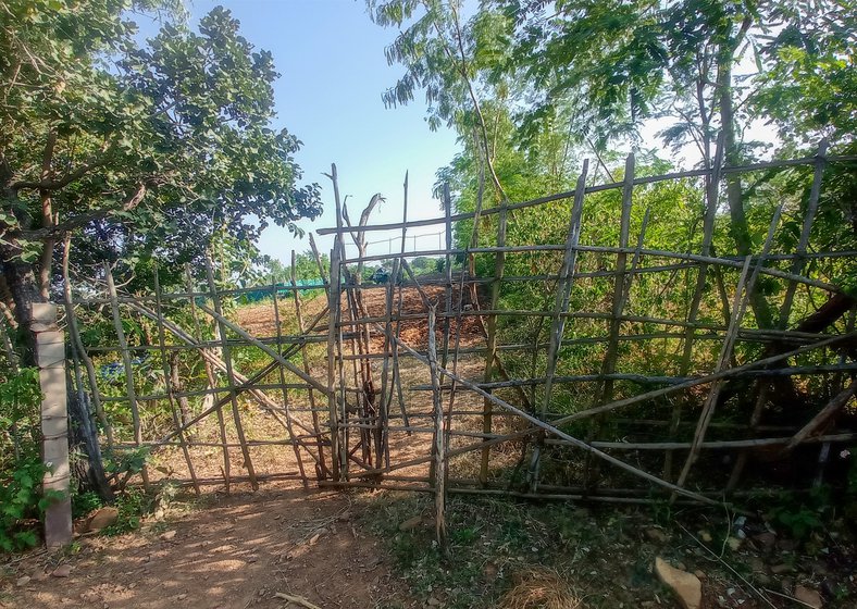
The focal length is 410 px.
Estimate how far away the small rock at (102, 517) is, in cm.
347.9
